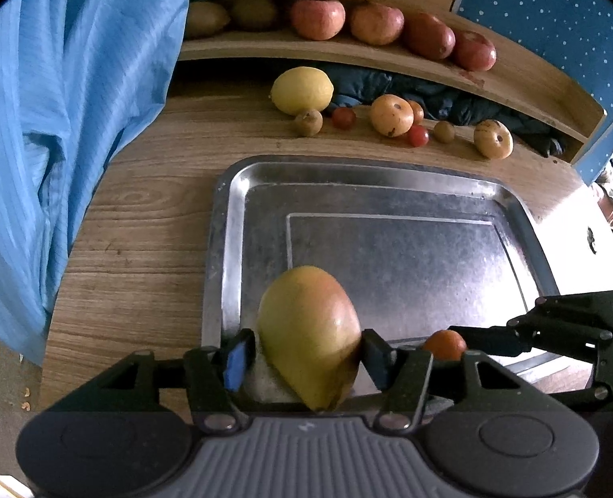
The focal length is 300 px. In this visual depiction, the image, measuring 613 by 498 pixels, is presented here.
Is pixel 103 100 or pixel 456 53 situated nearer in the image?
pixel 103 100

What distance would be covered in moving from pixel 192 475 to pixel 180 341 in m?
0.13

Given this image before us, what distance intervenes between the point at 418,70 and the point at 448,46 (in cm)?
6.3

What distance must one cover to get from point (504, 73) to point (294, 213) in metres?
0.42

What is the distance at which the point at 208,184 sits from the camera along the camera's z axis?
224mm

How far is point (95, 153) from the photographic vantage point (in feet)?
0.61

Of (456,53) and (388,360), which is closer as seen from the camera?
(388,360)

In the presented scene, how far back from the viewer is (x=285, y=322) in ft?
0.39

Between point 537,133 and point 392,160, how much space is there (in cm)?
30.2

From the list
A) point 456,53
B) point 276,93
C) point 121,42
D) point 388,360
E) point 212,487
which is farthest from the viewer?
point 456,53

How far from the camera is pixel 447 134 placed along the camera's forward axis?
11.17 inches

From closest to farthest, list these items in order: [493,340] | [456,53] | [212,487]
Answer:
[212,487] < [493,340] < [456,53]

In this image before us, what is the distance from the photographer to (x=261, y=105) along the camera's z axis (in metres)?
0.29

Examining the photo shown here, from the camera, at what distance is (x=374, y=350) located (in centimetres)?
10.9

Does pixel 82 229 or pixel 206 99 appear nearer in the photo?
pixel 82 229

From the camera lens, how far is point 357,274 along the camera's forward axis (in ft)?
0.65

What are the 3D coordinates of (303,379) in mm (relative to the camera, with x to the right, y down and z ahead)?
(-1, 54, 115)

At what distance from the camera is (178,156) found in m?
0.24

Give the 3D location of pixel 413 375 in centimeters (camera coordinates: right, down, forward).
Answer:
(3.2, 3.7, 7.8)

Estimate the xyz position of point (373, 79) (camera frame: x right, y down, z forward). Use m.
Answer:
(0.073, -0.187, 0.283)

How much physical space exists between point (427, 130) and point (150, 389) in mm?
347

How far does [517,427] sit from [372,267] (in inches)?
6.21

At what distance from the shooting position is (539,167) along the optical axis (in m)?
0.32
